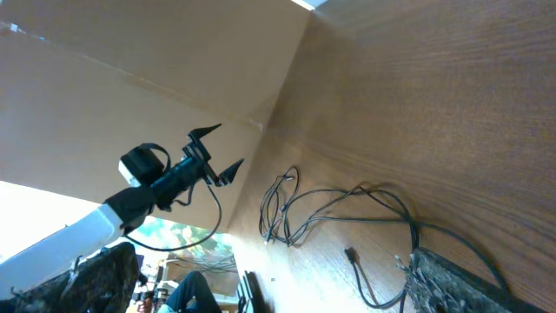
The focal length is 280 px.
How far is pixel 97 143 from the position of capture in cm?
82.2

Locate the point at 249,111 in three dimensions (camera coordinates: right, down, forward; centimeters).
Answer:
(-8.5, -14.6, 92.9)

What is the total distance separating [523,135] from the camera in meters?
0.239

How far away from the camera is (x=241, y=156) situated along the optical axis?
3.119 feet

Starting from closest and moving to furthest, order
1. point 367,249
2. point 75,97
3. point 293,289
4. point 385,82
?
point 367,249 → point 385,82 → point 293,289 → point 75,97

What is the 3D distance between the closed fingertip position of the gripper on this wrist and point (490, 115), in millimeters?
283

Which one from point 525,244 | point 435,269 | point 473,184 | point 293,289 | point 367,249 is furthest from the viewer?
point 293,289

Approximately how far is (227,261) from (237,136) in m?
1.871

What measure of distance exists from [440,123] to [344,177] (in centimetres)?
17.3

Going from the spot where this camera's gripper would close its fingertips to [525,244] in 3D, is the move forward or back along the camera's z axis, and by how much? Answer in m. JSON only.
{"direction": "forward", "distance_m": 0.119}

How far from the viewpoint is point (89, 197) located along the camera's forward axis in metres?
0.844

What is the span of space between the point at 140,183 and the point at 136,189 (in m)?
0.034

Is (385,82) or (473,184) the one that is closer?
(473,184)

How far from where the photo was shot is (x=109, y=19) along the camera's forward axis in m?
0.766

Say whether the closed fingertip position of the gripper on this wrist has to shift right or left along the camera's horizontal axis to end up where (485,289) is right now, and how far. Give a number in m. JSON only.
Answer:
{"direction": "right", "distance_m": 0.049}

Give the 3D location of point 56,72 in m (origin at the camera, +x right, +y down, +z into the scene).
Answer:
(-0.596, -0.226, 0.758)

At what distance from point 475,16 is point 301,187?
38.8 centimetres

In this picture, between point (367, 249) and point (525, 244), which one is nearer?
point (525, 244)

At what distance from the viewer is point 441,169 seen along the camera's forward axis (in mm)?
301

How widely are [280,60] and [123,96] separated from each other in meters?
0.488

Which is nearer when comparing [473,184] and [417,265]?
[417,265]

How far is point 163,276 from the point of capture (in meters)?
2.206

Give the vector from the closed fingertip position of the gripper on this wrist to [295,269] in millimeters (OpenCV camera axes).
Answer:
(36, 167, 407)

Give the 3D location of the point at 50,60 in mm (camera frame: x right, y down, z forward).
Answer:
(-603, -256, 749)

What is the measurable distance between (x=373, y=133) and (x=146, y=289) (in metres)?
2.171

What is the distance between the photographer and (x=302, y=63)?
2.729 ft

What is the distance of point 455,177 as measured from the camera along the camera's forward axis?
0.284 metres
